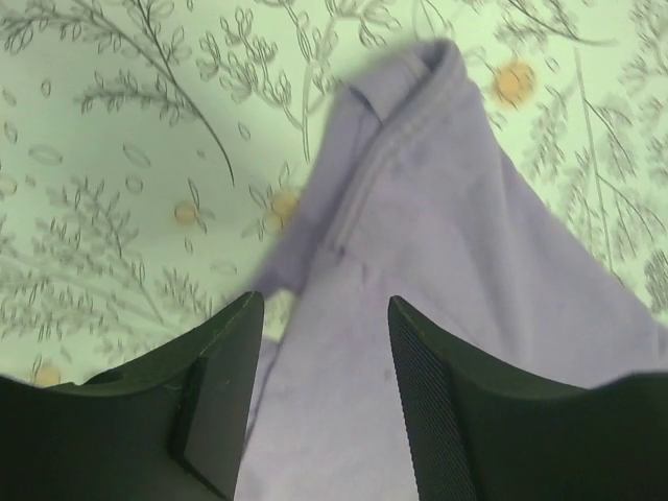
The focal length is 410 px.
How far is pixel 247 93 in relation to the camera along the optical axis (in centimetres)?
16.1

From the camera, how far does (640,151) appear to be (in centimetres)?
21.4

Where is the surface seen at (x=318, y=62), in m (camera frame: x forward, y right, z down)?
(0.163, -0.003, -0.077)

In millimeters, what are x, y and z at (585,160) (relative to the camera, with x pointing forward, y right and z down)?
(207, 133, -48)

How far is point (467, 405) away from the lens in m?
0.063

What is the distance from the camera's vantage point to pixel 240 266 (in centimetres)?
18.4

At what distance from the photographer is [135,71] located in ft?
0.492

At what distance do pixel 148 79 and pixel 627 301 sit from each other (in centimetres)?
28.5

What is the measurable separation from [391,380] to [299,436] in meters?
0.058

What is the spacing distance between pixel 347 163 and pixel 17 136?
4.95 inches

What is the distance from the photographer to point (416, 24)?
167 mm

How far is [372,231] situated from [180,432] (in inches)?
5.33

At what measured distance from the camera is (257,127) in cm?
16.6

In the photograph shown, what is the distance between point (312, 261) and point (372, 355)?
0.063 m

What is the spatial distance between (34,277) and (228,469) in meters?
0.122

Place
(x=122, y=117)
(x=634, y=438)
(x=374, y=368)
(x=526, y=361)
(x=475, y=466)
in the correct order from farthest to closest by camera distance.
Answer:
(x=526, y=361) > (x=374, y=368) > (x=122, y=117) > (x=475, y=466) > (x=634, y=438)

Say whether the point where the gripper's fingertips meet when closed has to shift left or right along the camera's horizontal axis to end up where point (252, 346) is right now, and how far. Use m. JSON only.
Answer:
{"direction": "left", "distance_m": 0.022}

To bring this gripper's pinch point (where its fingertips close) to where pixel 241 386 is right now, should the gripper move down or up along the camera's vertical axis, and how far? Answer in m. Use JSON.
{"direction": "down", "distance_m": 0.019}

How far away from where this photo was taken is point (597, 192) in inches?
8.50

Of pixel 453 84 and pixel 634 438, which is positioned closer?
pixel 634 438

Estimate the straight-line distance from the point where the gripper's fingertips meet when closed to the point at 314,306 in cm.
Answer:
4.5

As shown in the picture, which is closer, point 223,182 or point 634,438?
point 634,438

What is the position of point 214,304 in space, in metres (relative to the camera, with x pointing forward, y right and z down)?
(0.187, -0.051, 0.023)

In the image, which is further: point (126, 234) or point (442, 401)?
point (126, 234)

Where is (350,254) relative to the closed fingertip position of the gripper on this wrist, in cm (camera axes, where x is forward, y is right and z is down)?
(4.0, 1.3, -1.8)

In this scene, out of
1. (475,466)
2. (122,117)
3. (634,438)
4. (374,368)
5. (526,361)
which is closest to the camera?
(634,438)

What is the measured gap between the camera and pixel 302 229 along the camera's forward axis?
181 millimetres
